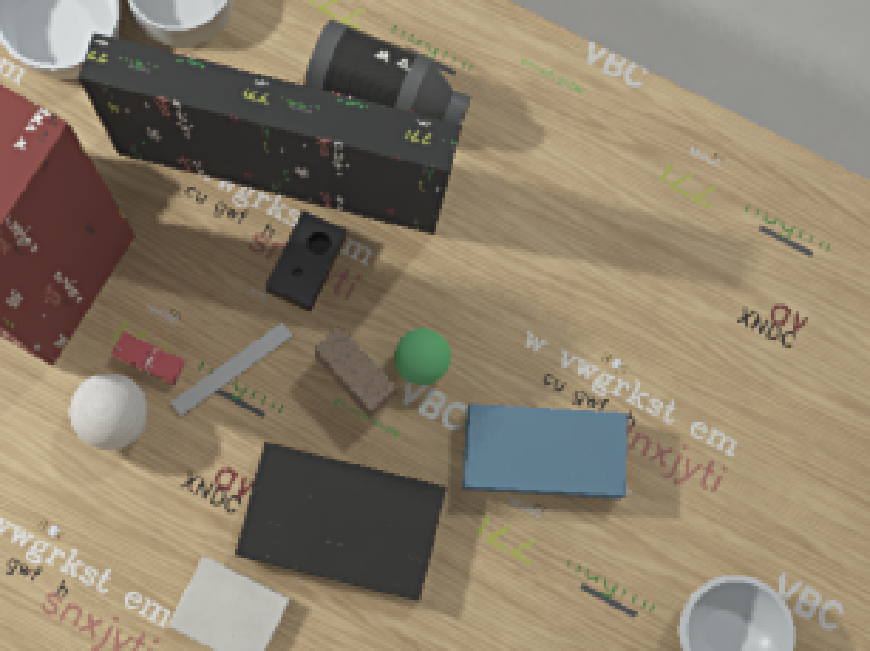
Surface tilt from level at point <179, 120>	90 deg
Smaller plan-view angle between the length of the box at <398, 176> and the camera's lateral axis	14 deg
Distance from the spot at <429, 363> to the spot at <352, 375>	57 millimetres
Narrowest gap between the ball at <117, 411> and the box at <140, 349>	15 millimetres
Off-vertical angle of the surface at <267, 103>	90 deg
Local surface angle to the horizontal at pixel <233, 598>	0 deg
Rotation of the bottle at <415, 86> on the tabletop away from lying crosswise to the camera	23 deg
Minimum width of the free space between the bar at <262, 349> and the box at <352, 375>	25 millimetres
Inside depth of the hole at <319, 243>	20 millimetres
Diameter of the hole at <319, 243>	19 millimetres
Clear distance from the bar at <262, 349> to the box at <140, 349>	9 millimetres
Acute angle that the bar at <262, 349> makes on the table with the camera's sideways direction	37 deg
